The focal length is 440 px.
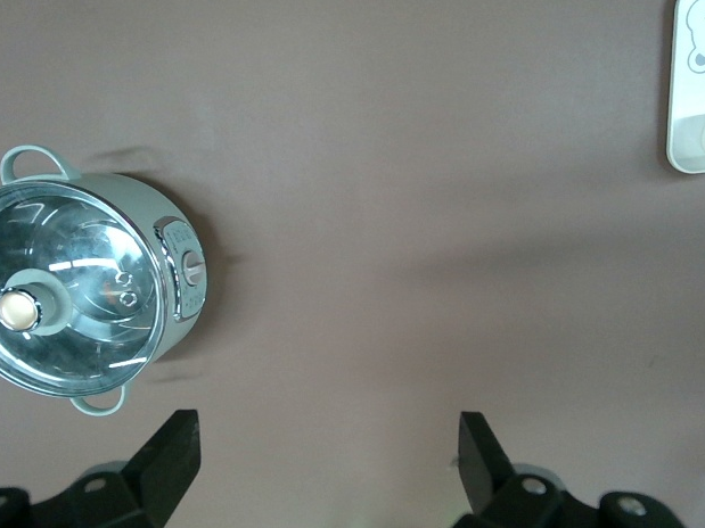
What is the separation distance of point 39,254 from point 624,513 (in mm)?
607

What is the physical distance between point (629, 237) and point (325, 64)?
0.447 m

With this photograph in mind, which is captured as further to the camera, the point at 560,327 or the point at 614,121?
the point at 560,327

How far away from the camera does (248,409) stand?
2.114 ft

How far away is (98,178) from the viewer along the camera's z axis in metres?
0.503

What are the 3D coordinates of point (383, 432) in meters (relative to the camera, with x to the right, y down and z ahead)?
(0.045, 0.248, 0.642)

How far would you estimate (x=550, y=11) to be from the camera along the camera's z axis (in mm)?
517

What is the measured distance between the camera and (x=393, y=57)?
0.535 metres

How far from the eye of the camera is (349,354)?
2.030 feet

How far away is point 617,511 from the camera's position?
0.092m

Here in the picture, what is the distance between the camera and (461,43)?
528 mm

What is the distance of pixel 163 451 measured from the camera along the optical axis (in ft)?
0.405

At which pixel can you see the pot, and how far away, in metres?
[87, 294], 0.533 metres

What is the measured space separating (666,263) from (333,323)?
45.0cm

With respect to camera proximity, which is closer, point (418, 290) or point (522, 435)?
point (418, 290)

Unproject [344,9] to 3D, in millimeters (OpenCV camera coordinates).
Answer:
(-9, -303, 526)

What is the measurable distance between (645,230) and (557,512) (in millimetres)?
584
